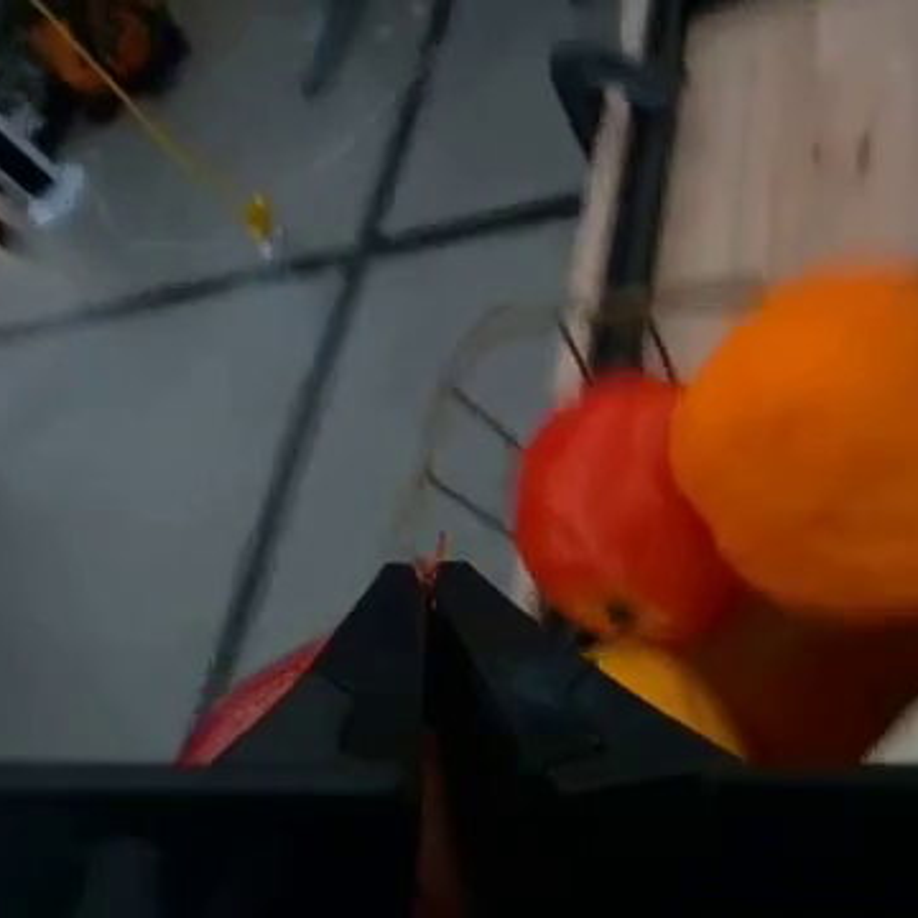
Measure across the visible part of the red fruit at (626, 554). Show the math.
Actual size ≈ 6.8 cm
Edges: (576, 399), (657, 646)
Size in the image = √((657 − 576)² + (646 − 399)²) = 260 px
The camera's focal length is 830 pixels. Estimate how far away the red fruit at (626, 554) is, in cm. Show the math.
Depth = focal length × actual size ÷ size in the image = 830 × 6.8 ÷ 260 = 21.7 cm
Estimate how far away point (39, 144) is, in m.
3.35
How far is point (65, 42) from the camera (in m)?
3.12
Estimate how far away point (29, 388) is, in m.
2.56
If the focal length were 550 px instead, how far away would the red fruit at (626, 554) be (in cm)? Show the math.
Depth = focal length × actual size ÷ size in the image = 550 × 6.8 ÷ 260 = 14.4 cm
